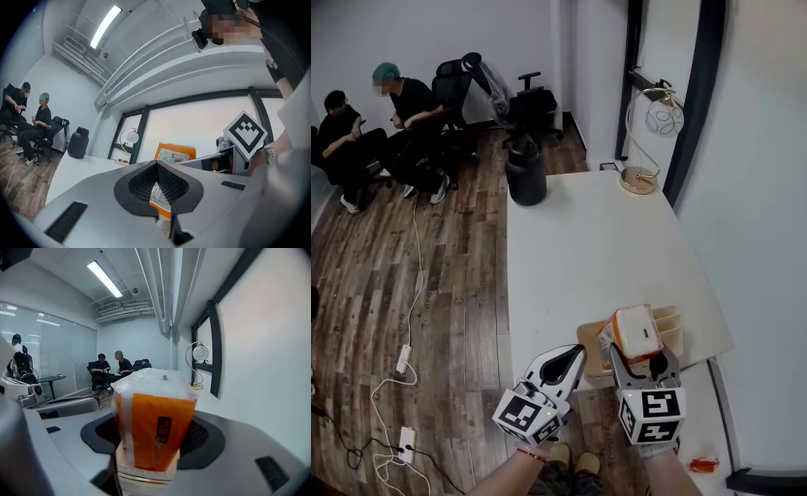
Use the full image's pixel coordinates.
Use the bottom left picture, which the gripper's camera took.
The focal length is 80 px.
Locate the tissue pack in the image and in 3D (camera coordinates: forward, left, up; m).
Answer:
(154, 417), at (0.085, 0.001, -0.049)

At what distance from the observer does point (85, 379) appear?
2571 mm

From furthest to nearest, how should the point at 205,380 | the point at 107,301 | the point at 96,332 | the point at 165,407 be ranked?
the point at 96,332, the point at 107,301, the point at 205,380, the point at 165,407

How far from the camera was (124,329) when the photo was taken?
2.972m

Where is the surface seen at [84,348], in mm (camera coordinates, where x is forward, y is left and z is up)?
(2440, 2621, 849)

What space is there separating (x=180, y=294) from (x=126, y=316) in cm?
240.1

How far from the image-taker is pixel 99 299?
1.834m

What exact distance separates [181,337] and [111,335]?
285.2 centimetres

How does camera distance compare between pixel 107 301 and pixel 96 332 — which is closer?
pixel 107 301

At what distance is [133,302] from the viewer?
2.380 meters

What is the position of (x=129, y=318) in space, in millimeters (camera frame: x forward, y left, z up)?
(2913, 1026, 2144)

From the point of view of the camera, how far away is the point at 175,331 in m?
2.593

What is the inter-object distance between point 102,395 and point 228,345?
293.6 centimetres

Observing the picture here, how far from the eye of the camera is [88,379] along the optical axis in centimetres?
269.5

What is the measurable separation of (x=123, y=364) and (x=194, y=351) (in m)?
1.969

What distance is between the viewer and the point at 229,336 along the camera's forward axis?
2.283 ft

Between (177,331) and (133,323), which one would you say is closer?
(177,331)

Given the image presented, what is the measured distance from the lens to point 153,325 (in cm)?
284.6
